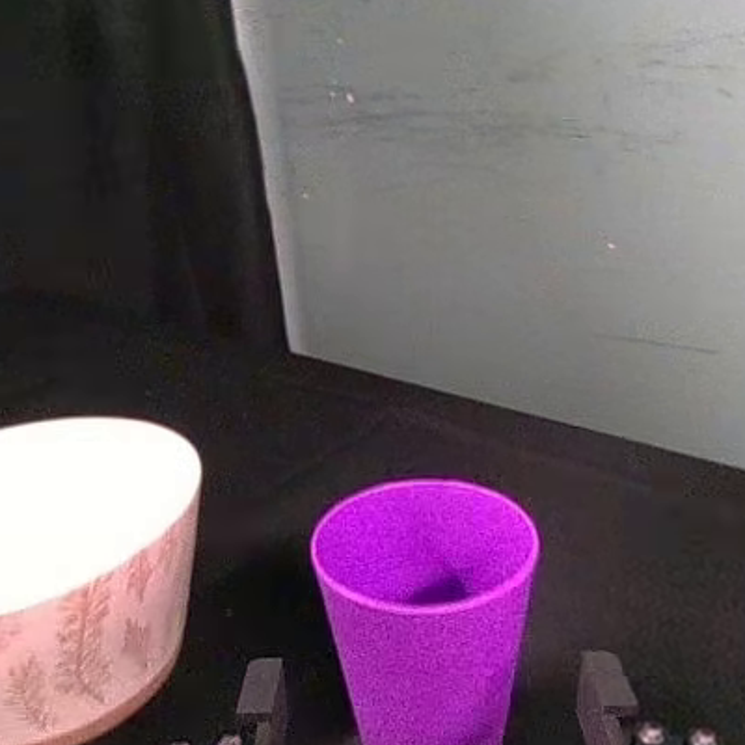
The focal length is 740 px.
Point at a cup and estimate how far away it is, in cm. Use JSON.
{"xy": [423, 561], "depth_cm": 25.2}
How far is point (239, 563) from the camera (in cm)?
34.7
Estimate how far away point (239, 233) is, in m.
0.952
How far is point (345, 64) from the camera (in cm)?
81.4
